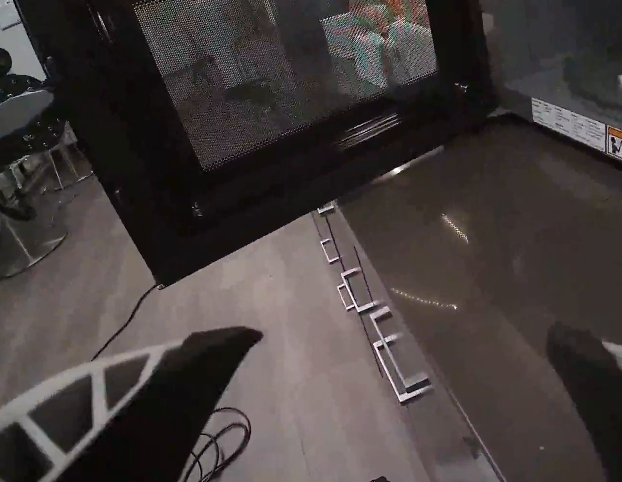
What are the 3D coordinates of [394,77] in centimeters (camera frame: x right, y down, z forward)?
(8.4, -17.3, 48.1)

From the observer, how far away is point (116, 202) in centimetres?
40.2

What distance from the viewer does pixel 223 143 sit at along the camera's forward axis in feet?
1.421

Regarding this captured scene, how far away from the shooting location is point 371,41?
455 millimetres

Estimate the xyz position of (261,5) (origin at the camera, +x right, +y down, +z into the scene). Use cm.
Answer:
(-4.7, -20.4, 39.9)

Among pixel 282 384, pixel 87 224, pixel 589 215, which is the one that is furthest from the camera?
pixel 87 224

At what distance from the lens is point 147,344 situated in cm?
190.3

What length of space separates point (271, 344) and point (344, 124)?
1.282 metres

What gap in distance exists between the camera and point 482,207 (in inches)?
15.80

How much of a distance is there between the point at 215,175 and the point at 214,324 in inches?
59.20

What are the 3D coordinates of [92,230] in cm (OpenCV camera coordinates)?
(-141.7, -6.3, 314.5)

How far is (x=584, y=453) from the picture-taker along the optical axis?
20.4cm

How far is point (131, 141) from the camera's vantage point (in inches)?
15.34

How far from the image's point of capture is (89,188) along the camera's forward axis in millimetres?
3987

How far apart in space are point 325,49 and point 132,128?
0.188m

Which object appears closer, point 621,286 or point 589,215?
point 621,286

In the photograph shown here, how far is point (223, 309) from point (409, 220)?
1596mm

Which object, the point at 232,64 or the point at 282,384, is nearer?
the point at 232,64

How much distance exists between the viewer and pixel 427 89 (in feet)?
1.639

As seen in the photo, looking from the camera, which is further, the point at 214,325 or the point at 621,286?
the point at 214,325

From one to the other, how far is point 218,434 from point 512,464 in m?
1.330

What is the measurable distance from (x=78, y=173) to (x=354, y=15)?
4428 millimetres

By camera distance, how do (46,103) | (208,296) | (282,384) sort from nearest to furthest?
1. (46,103)
2. (282,384)
3. (208,296)
